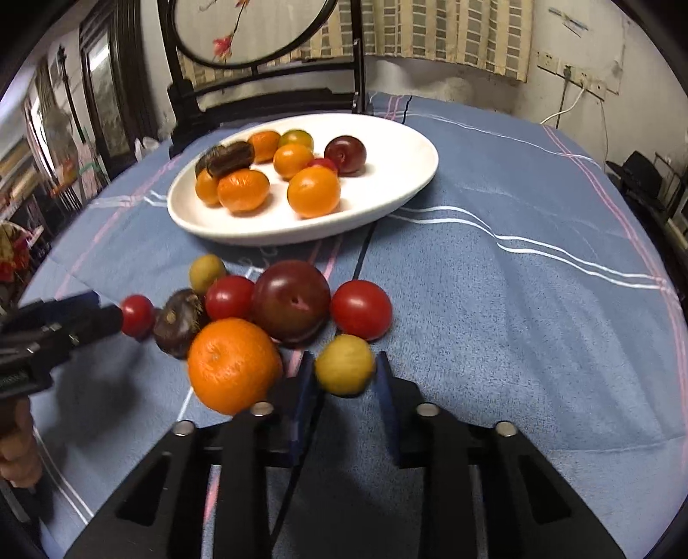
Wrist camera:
In this image, the depth of the surface at (130, 396) is roughly 11.8 cm.
Looking through the camera, the surface at (312, 387) is about 10.8 cm away.
The vector from the surface at (379, 290) to the surface at (312, 387) has a length of 5.6 cm.
